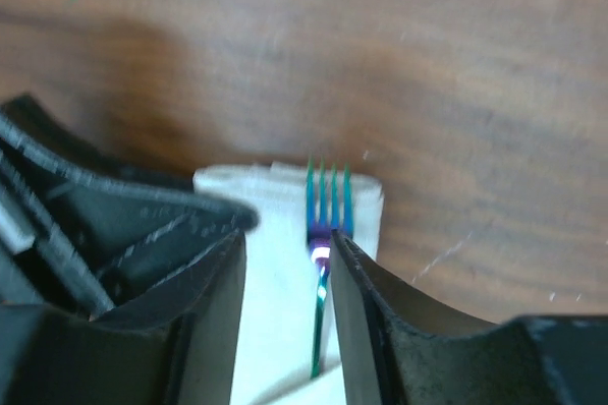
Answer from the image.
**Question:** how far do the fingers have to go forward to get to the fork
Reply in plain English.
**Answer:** The forward distance from the fingertips along the gripper's axis to the fork is 2.6 cm.

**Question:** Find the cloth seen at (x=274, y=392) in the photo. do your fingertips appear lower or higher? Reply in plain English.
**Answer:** In the photo, the fingertips appear higher than the cloth seen at (x=274, y=392).

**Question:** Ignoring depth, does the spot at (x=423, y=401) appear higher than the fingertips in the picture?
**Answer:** No.

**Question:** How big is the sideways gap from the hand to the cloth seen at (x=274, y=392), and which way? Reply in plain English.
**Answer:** The sideways correction needed to align the end effector with the cloth is 0.8 cm to the left.

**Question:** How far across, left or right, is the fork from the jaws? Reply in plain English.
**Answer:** Centering the tool tip on the fork calls for a sideways translation of 1.5 cm to the right.

